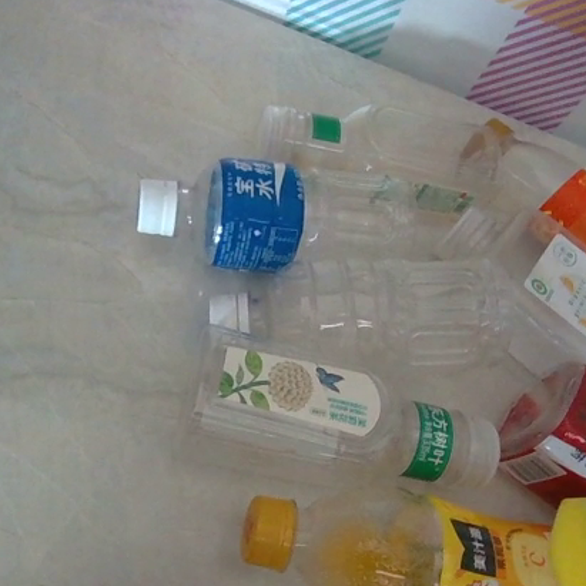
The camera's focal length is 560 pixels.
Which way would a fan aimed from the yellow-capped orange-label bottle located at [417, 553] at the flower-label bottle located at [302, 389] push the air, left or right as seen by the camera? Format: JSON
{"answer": "left"}
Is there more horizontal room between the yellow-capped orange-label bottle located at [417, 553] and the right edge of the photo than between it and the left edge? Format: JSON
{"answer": "no"}
